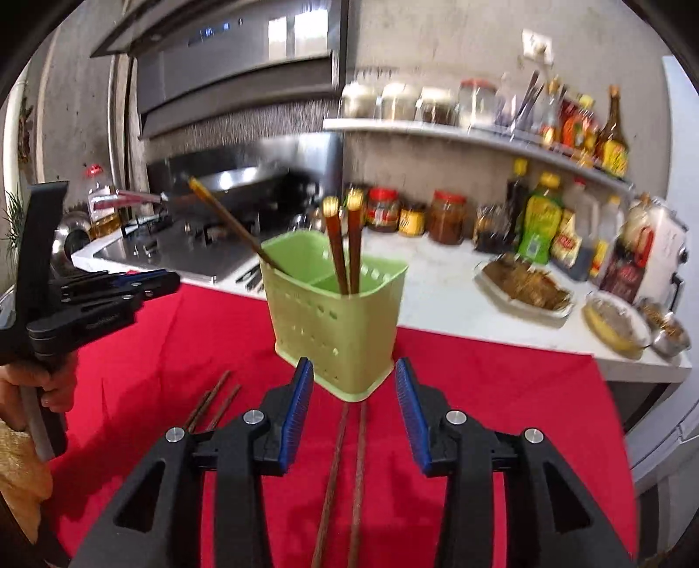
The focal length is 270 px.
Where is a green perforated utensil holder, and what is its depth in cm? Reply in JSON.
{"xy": [345, 334], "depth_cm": 22.6}
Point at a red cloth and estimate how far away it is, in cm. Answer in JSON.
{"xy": [142, 379], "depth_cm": 26.4}
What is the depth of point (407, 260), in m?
0.566
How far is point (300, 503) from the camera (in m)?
0.177
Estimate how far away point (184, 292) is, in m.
0.433
